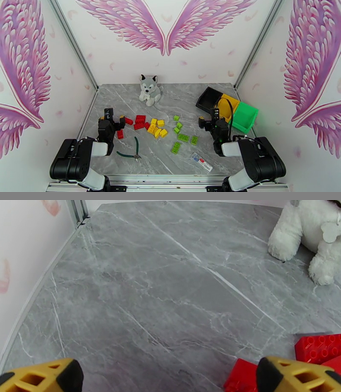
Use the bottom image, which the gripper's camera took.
<question>Fingertips to the red bricks at 321,348: how far?</question>
<answer>16.7 centimeters</answer>
